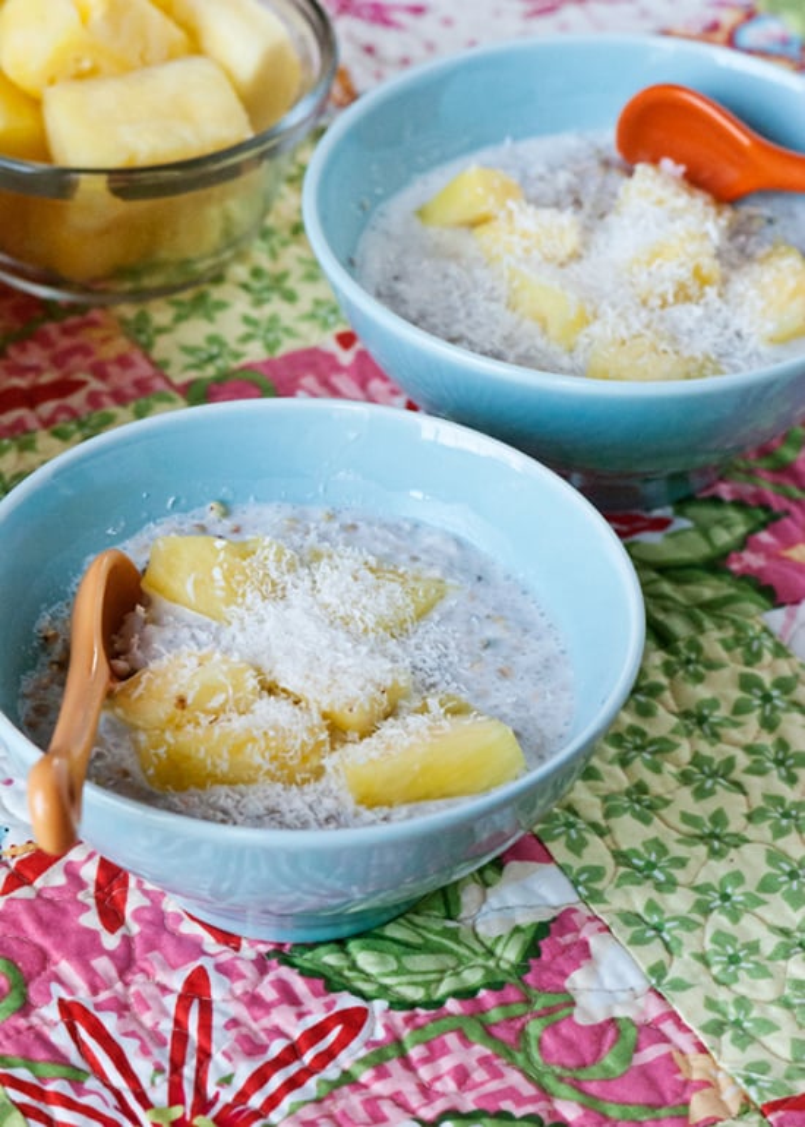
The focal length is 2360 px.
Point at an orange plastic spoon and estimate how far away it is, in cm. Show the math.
Location: (81, 700)
Edge pixels: (46, 849), (116, 551)
Size in pixels = √((116 - 46)² + (849 - 551)²) = 306 px
Physical size ≈ 6.3 cm
Depth = focal length × physical size / size in pixels = 2360 × 6.3 / 306 = 48.6 cm
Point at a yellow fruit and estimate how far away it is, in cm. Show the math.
Location: (144, 116)
Edge pixels: (46, 128), (242, 106)
Size in pixels = √((242 - 46)² + (128 - 106)²) = 197 px
Physical size ≈ 5.5 cm
Depth = focal length × physical size / size in pixels = 2360 × 5.5 / 197 = 65.9 cm
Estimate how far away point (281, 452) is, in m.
0.581
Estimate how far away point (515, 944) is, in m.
0.519
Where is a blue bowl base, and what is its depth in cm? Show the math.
Location: (296, 922)
Edge pixels: (188, 914), (416, 902)
Size in pixels = √((416 - 188)² + (914 - 902)²) = 228 px
Physical size ≈ 5.0 cm
Depth = focal length × physical size / size in pixels = 2360 × 5.0 / 228 = 51.8 cm
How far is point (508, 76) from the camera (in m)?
0.729
